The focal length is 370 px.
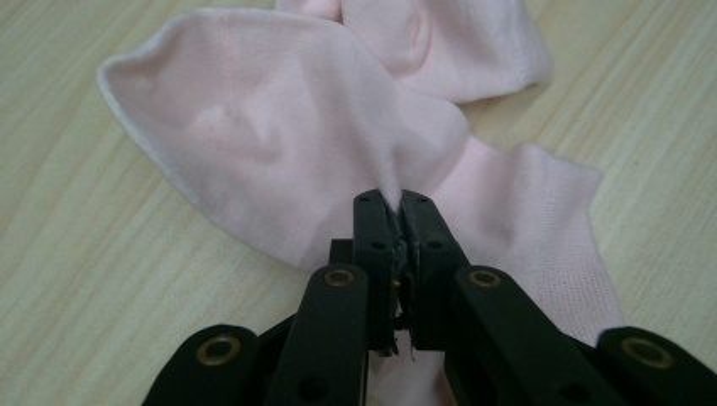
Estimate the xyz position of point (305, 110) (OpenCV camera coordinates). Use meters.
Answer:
(-0.015, -0.026, 0.102)

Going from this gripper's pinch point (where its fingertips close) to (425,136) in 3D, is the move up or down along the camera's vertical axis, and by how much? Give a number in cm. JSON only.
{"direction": "up", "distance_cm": 2.6}

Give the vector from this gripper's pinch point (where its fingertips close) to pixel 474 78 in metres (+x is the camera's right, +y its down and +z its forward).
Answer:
(0.028, -0.048, 0.005)

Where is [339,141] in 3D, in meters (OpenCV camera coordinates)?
(-0.005, -0.017, 0.100)

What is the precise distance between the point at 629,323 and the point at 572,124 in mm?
63

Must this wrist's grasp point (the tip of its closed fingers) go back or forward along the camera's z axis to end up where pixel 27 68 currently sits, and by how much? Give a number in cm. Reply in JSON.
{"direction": "forward", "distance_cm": 2.2}

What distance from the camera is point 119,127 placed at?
0.129 metres

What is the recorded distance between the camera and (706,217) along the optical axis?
4.40 inches

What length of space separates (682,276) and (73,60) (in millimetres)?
218

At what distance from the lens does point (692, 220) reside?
11.2cm

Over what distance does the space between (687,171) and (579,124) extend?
0.116 ft

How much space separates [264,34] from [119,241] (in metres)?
0.082

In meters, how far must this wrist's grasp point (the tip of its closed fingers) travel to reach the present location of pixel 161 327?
0.078

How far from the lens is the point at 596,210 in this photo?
0.110 meters

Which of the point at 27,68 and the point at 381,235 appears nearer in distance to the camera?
the point at 381,235

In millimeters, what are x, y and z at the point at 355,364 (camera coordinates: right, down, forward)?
(0, 23, 51)

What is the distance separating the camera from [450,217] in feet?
0.327

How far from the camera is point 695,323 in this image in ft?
0.347

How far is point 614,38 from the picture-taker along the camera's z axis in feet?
0.412

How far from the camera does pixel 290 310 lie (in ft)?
0.367

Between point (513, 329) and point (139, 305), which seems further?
point (139, 305)

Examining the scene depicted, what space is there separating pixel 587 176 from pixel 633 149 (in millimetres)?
25

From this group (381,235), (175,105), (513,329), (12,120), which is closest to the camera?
(513,329)

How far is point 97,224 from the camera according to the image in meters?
0.122

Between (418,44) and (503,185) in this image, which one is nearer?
(503,185)

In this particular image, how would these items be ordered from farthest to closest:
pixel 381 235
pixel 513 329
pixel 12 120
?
pixel 12 120 > pixel 381 235 > pixel 513 329
